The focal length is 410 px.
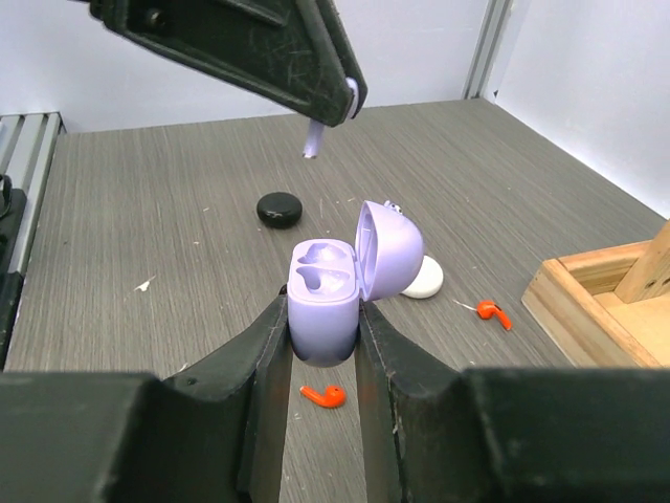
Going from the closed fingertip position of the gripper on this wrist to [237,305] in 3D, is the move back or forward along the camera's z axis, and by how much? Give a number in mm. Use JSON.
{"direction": "forward", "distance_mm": 209}

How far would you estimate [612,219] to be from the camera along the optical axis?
49.5 cm

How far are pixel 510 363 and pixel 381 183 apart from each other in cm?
26.8

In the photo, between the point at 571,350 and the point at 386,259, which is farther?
the point at 571,350

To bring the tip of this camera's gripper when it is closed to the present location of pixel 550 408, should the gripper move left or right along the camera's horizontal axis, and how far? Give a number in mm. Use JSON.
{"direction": "right", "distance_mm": 20}

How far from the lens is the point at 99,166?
19.84 inches

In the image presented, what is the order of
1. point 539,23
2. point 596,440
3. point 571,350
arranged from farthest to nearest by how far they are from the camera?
point 539,23 > point 571,350 > point 596,440

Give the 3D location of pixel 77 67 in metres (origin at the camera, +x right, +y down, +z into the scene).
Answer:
(-0.348, -0.261, 0.564)

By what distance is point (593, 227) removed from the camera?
47.9 centimetres

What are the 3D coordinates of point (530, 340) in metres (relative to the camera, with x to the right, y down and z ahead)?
(0.173, 0.072, 0.352)

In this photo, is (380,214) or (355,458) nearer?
(380,214)

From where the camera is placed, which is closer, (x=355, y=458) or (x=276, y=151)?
(x=355, y=458)

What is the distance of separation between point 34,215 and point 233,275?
0.229 m

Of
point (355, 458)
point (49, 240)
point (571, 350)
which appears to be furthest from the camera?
point (49, 240)

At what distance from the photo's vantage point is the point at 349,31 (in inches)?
25.85

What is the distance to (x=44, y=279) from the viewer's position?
14.38 inches

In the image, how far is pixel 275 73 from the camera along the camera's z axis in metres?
0.143

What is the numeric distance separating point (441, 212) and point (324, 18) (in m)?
0.358

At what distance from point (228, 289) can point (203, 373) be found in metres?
0.298

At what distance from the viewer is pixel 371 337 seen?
102mm

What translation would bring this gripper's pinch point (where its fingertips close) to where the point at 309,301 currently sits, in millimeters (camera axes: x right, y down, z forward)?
(-3, -6, -41)

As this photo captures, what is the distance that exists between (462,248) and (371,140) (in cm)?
24.2

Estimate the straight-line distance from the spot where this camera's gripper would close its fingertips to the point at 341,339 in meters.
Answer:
0.035

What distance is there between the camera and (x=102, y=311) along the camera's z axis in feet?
1.126

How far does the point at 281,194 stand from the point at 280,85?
310mm

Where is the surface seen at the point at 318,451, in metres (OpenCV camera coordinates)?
(-0.007, 0.129, 0.272)

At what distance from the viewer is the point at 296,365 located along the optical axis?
0.318 m
